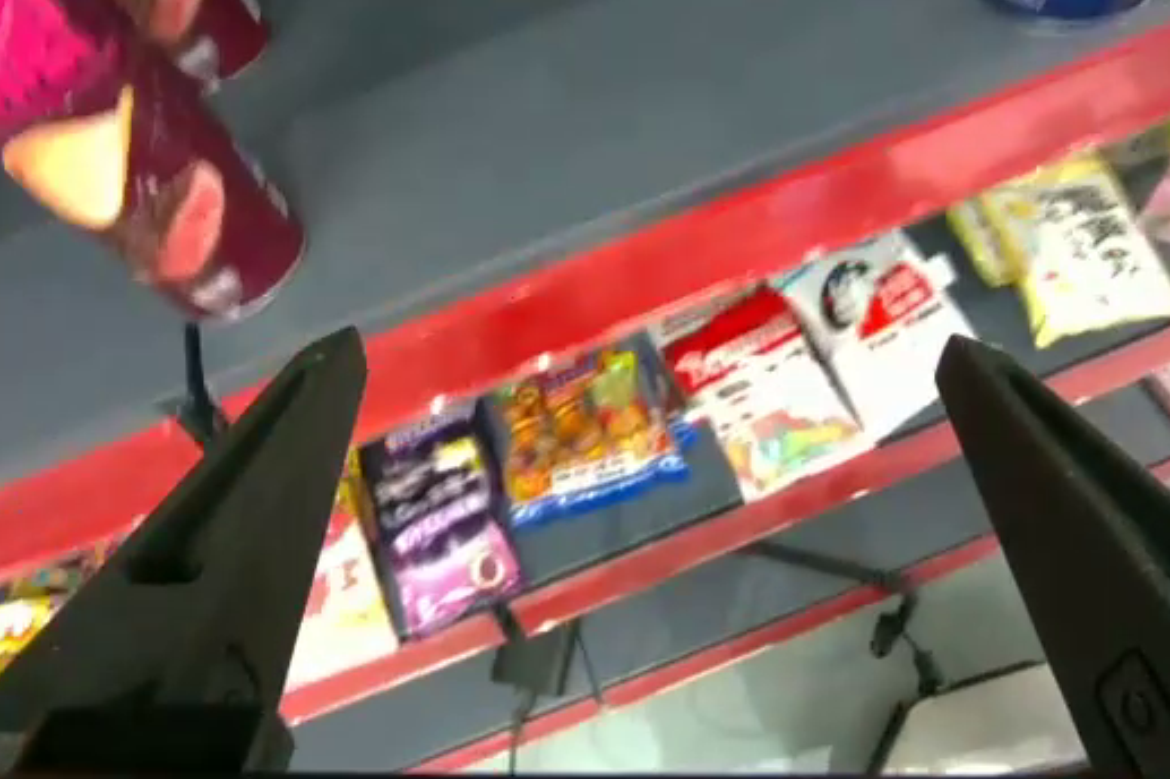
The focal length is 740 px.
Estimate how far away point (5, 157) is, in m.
0.224
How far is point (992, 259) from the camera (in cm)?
71.8
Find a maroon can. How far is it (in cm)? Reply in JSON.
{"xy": [46, 82], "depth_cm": 20.9}
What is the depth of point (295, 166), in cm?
34.5
